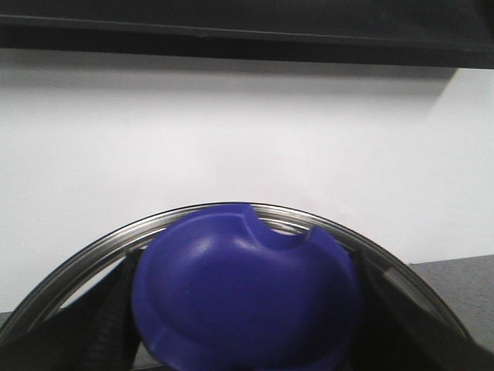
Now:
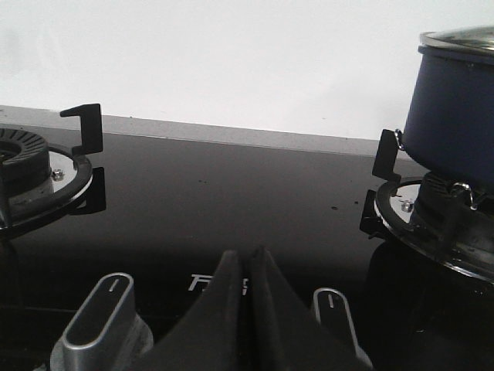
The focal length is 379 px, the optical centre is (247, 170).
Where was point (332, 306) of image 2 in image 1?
out of view
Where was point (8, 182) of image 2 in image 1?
out of view
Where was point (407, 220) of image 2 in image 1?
out of view
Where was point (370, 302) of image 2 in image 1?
out of view
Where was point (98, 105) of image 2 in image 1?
out of view
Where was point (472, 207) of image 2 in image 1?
out of view
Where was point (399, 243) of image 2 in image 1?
out of view
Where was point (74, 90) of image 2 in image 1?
out of view
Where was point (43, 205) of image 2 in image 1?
out of view
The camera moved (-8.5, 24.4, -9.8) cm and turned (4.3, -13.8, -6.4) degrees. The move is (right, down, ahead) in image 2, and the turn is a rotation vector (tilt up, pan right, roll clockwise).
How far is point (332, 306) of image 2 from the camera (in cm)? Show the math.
Match in image 1: out of view, so can't triangulate
Estimated depth ≈ 17.3 cm
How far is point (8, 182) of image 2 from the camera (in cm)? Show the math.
Match in image 1: out of view, so can't triangulate
Estimated depth ≈ 29.6 cm
